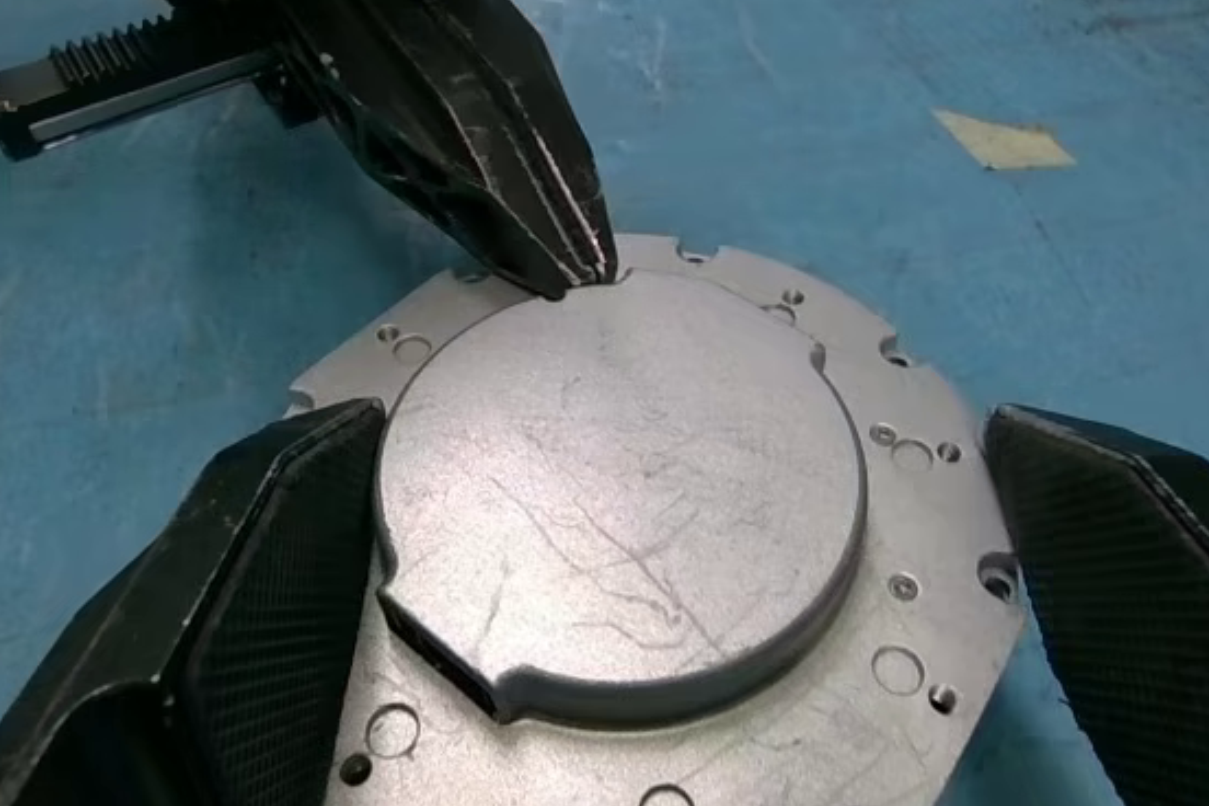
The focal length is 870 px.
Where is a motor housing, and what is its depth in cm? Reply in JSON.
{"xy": [916, 605], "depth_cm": 8.7}
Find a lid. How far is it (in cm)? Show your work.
Pixel: (620, 485)
Edges: (380, 497), (859, 497)
Apparent span = 859 - 380 = 479 px
True span ≈ 5.0 cm
Distance = focal length × true span / apparent span = 870 × 5.0 / 479 = 9.1 cm
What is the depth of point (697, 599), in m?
0.081
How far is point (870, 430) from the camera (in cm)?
10.4
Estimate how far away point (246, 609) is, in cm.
6.6
